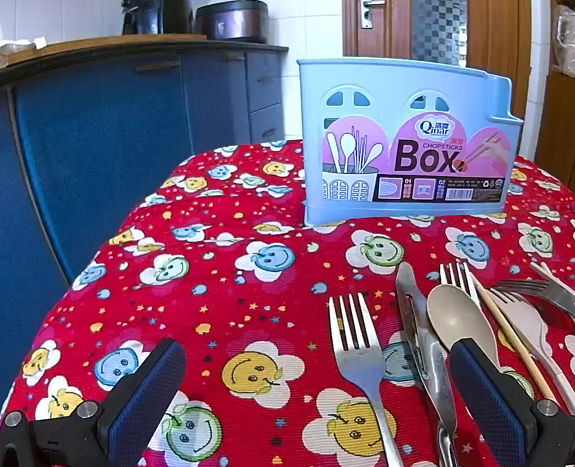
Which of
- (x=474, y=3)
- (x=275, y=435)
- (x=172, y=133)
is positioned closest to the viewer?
(x=275, y=435)

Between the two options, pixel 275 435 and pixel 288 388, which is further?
pixel 288 388

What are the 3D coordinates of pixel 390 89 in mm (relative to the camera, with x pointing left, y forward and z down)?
(-71, 201, -105)

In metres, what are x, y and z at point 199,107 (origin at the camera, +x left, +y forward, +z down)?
(0.250, 0.805, -0.350)

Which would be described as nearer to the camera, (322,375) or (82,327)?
(322,375)

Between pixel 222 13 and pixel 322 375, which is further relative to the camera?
pixel 222 13

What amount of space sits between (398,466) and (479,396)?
0.048 metres

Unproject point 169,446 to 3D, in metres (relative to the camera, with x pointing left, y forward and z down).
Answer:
(0.053, 0.105, 0.089)

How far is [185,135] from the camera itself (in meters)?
0.769

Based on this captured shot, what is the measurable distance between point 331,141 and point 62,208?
472mm

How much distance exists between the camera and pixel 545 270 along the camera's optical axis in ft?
0.575

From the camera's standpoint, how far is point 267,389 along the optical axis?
0.428ft

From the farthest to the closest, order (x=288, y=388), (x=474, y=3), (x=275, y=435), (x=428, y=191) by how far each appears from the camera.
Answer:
(x=474, y=3), (x=428, y=191), (x=288, y=388), (x=275, y=435)

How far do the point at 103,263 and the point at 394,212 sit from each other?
24.7 cm

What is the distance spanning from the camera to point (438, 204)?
24.2 cm

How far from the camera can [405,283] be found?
0.590 feet

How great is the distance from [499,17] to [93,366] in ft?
5.412

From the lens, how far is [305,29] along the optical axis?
4.044 ft

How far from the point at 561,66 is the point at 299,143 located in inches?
46.54

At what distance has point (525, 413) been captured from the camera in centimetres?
5.2

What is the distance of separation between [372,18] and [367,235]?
134.6cm

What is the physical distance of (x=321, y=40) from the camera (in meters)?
1.245

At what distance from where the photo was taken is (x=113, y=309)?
0.594 feet
